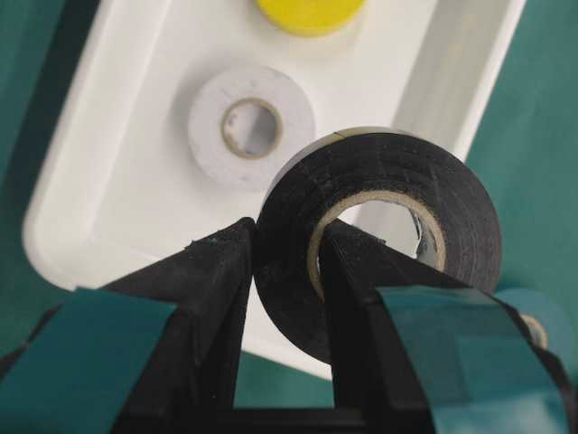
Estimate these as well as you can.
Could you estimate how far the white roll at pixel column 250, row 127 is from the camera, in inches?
13.9 in or so.
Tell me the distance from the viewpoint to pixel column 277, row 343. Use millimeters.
335 mm, roughly.
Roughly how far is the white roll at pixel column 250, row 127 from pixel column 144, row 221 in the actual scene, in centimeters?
Straight line: 9.0 cm.
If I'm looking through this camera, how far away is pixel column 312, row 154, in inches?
Maybe 5.7 in.
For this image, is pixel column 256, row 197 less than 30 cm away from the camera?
No
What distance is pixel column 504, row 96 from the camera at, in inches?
Somewhere near 14.4 in.
